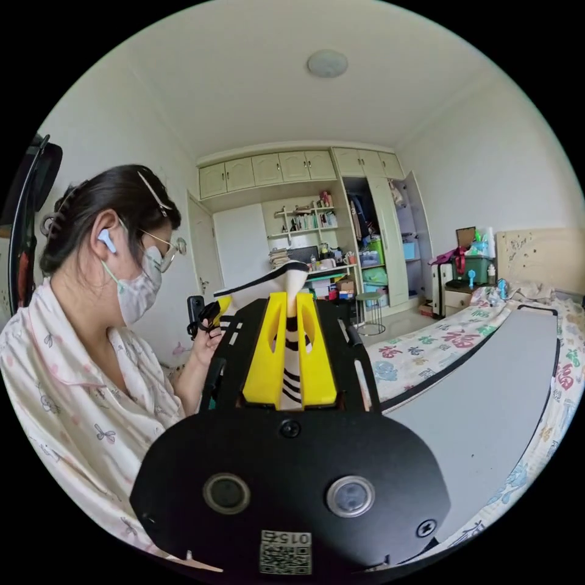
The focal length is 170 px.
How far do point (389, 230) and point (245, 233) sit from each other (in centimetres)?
308.9

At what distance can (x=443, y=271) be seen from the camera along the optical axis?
2.169 metres

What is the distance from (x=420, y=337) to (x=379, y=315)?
231.9cm

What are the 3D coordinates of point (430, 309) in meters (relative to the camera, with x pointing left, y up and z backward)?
(-2.654, -0.211, -2.697)

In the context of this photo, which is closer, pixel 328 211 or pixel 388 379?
pixel 388 379

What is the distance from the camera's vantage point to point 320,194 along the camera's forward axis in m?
3.491

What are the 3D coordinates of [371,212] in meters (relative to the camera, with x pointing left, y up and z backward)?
(-1.621, 1.753, -3.089)

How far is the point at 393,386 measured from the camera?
2.280 feet

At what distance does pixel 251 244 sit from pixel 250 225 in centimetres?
42.7

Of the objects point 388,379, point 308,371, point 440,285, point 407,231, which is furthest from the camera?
point 407,231

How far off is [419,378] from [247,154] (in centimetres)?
415.9

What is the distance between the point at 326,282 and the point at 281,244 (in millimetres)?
1302

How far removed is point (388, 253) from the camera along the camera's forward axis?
3079 millimetres

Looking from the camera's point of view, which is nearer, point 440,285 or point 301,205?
point 440,285

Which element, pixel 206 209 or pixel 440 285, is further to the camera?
pixel 206 209

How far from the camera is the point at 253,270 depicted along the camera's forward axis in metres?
3.782

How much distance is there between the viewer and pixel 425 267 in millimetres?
3062

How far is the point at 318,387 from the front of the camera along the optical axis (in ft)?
0.207

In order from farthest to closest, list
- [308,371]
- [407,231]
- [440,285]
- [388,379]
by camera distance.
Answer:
[407,231] → [440,285] → [388,379] → [308,371]

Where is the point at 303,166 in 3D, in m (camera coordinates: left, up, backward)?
(-0.208, 2.630, -2.850)

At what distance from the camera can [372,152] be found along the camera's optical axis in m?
2.728

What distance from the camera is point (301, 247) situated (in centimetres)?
360.7

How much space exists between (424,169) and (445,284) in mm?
2367
